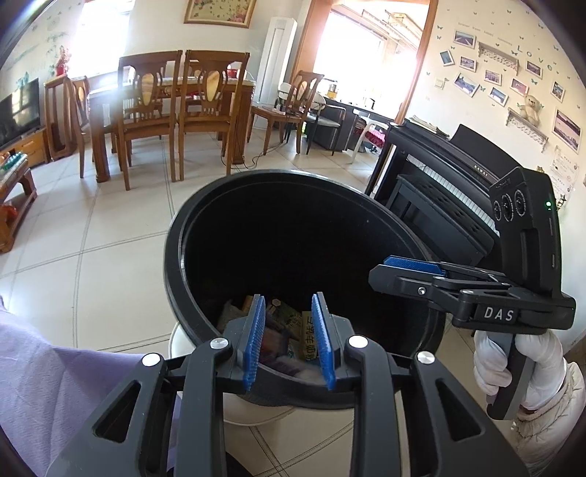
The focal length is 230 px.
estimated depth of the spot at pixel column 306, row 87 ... 207.1 centimetres
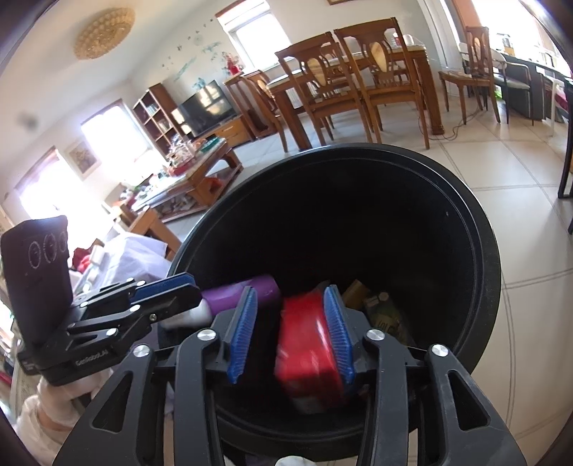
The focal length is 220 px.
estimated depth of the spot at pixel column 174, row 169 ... 193.8 centimetres
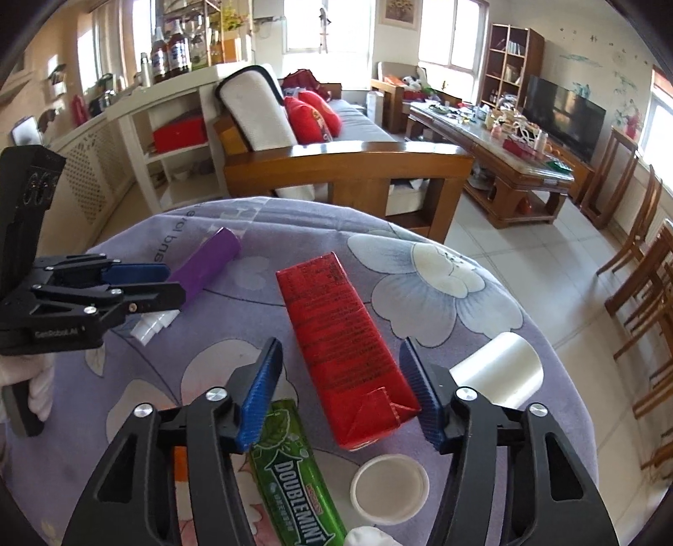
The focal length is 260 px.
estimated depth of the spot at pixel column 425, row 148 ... 76.5 centimetres
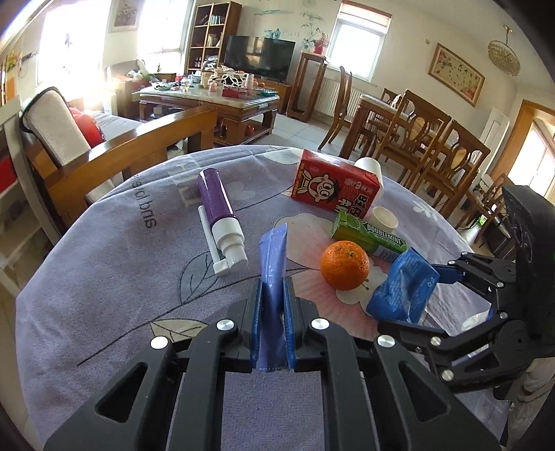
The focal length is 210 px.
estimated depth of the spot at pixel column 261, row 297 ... 10.1 centimetres
